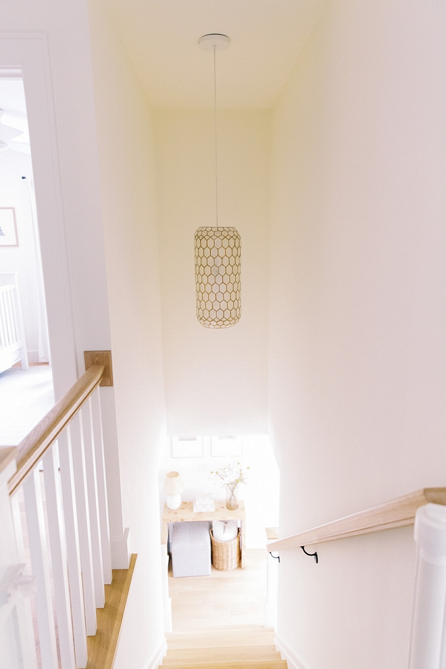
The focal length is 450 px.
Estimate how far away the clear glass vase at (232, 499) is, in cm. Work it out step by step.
Opposite edges: (229, 484), (229, 510)
True size ≈ 34.5 cm
Apparent size = 510 − 484 = 26 px
Distance from the camera = focal length × true size / apparent size = 450 × 34.5 / 26 = 597.1 cm
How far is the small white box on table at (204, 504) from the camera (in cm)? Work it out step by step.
Opposite edges: (192, 504), (214, 504)
True size ≈ 29.7 cm
Apparent size = 214 − 192 = 22 px
Distance from the camera = focal length × true size / apparent size = 450 × 29.7 / 22 = 607.5 cm
